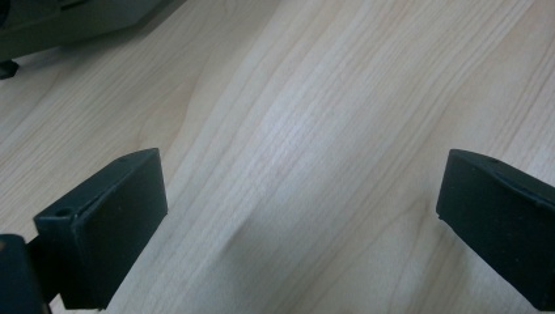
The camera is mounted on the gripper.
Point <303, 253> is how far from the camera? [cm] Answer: ~10.7 cm
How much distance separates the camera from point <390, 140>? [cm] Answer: ~11.7 cm
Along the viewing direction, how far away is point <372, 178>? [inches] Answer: ~4.4 in
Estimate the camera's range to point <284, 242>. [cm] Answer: ~11.0 cm
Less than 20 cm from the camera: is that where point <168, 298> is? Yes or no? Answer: yes
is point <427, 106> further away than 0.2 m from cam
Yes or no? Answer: no
